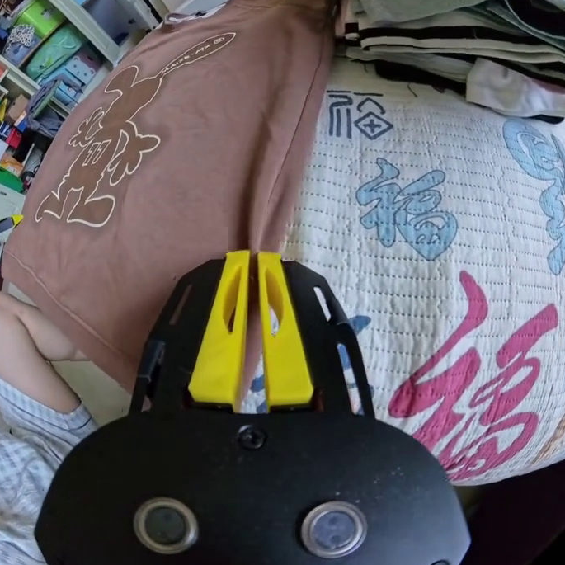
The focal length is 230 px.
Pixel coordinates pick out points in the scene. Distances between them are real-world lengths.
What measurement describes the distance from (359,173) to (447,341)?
0.518ft

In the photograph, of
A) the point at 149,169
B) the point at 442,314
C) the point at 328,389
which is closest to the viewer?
the point at 328,389

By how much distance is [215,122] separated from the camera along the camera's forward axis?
0.669 ft

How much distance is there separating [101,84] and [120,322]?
655 mm

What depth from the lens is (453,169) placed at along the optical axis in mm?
170

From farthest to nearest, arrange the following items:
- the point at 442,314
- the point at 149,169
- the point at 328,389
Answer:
the point at 149,169, the point at 442,314, the point at 328,389

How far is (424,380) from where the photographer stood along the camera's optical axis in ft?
0.491

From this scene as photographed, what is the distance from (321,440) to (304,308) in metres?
0.048

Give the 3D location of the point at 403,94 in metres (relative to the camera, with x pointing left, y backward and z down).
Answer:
(-0.142, -0.187, -0.201)

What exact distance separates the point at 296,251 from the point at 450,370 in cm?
15.5

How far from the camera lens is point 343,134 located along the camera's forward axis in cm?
19.5

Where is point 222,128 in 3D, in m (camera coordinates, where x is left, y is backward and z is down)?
(0.059, -0.201, -0.158)

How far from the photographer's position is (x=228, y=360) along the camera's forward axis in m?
0.070

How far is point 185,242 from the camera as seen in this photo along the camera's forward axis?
7.55 inches

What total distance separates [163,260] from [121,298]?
0.205 ft

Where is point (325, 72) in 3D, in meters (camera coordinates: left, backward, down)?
(-0.055, -0.192, -0.229)

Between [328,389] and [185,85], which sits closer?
[328,389]

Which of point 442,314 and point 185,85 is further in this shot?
point 185,85

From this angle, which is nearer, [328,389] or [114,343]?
[328,389]

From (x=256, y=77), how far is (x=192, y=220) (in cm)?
17.8

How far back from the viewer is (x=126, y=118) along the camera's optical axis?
0.252 m

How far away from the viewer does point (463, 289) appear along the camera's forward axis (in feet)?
0.516

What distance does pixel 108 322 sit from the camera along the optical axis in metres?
0.194
